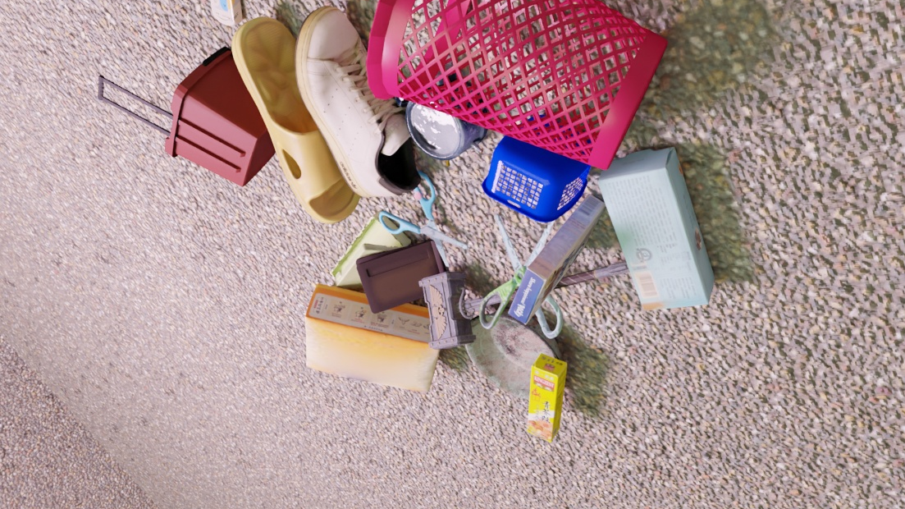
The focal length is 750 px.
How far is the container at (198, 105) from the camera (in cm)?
99.9
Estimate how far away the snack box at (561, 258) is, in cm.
82.9
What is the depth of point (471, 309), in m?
0.926
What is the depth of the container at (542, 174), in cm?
78.7
